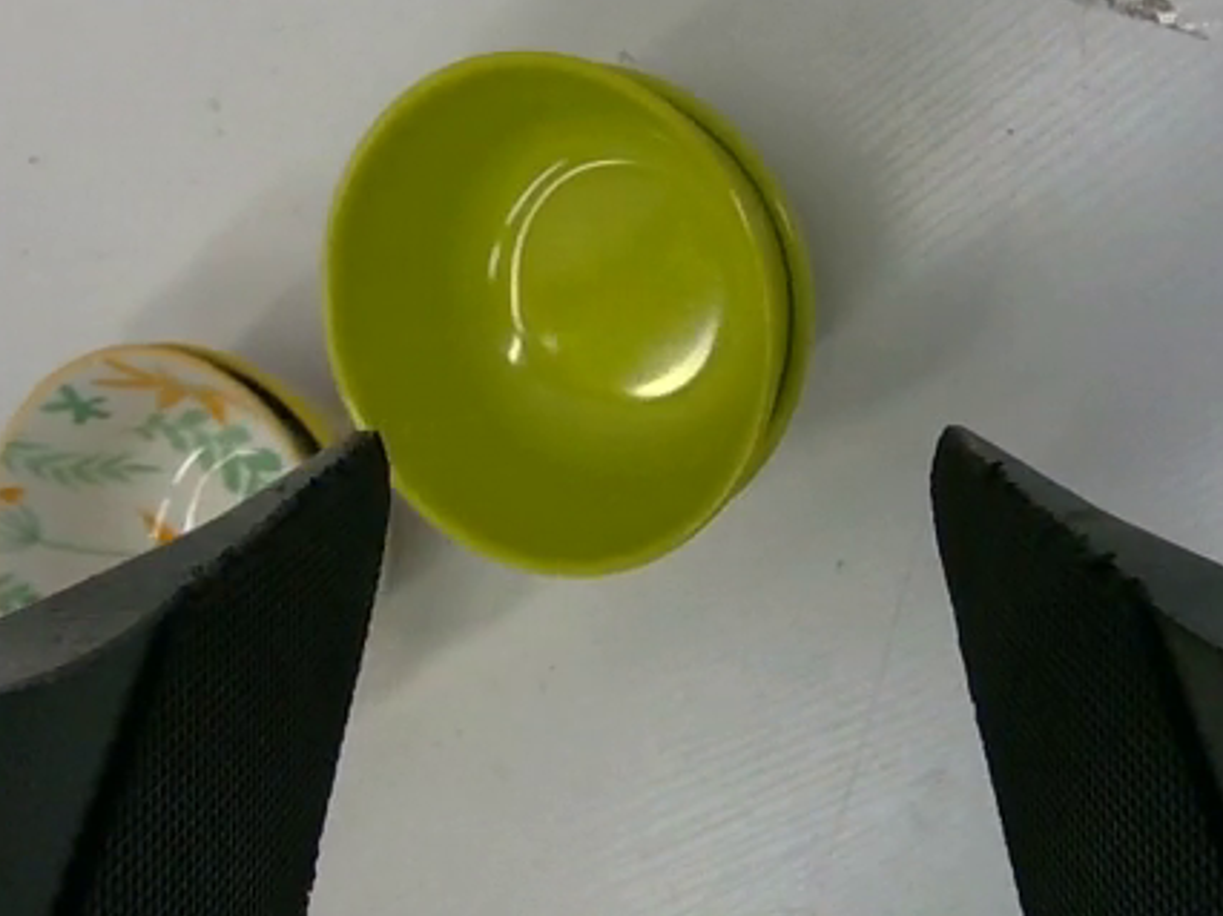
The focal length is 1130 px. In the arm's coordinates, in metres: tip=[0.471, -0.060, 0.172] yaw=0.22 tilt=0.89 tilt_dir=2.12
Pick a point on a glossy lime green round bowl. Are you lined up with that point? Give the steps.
Glossy lime green round bowl: pixel (555, 282)
Going straight down, the gripper lands at: (892, 341)
Gap right in the picture ≈ -0.081 m
Gap up in the picture ≈ 0.016 m
Picture right, in the arm's axes = (cos(yaw), sin(yaw)) = (cos(0.22), sin(0.22)) = (0.976, 0.218)
Picture up, in the arm's axes = (-sin(yaw), cos(yaw)) = (-0.218, 0.976)
Move = gap right * picture right + gap up * picture up = -0.081 * (0.976, 0.218) + 0.016 * (-0.218, 0.976) = (-0.083, -0.002) m
New position = tip + move = (0.471, -0.060) + (-0.083, -0.002) = (0.388, -0.062) m
Distance to move = sqrt((-0.083)^2 + (-0.002)^2) = 0.083 m
Lined up (within 0.02 m)? 0.083 >= 0.02, so no
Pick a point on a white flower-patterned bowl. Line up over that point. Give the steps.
White flower-patterned bowl: pixel (136, 440)
Going straight down, the gripper lands at: (892, 341)
Gap right in the picture ≈ -0.217 m
Gap up in the picture ≈ -0.032 m
Picture right, in the arm's axes = (cos(yaw), sin(yaw)) = (cos(0.22), sin(0.22)) = (0.976, 0.218)
Picture up, in the arm's axes = (-sin(yaw), cos(yaw)) = (-0.218, 0.976)
Move = gap right * picture right + gap up * picture up = -0.217 * (0.976, 0.218) + (-0.032) * (-0.218, 0.976) = (-0.205, -0.079) m
New position = tip + move = (0.471, -0.060) + (-0.205, -0.079) = (0.266, -0.139) m
Distance to move = sqrt((-0.205)^2 + (-0.079)^2) = 0.220 m
Lined up already (within 0.02 m)? 0.220 >= 0.02, so no
